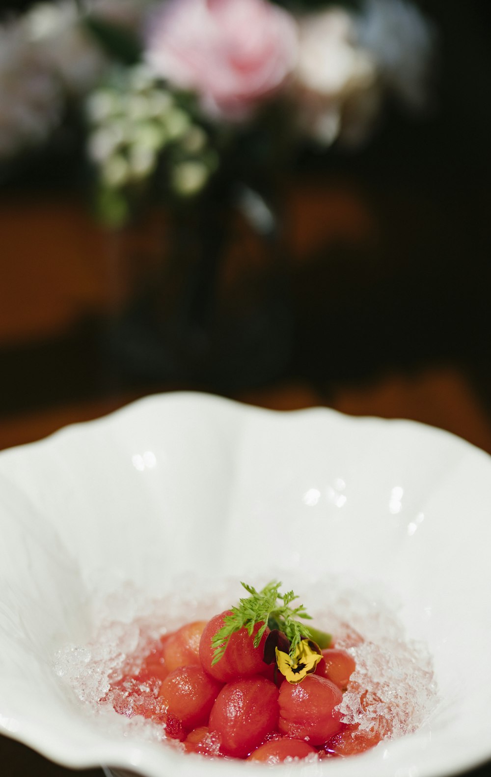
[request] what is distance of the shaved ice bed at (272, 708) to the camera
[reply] The depth is 42.0 cm.
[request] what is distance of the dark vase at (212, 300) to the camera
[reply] The depth is 78.5 cm.
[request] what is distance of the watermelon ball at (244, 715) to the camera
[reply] The depth is 41.1 cm.
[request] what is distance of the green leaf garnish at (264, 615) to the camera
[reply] The depth is 42.6 cm.
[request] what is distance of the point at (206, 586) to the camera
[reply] The depth is 49.4 cm.
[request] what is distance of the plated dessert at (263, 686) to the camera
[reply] The depth is 42.1 cm.
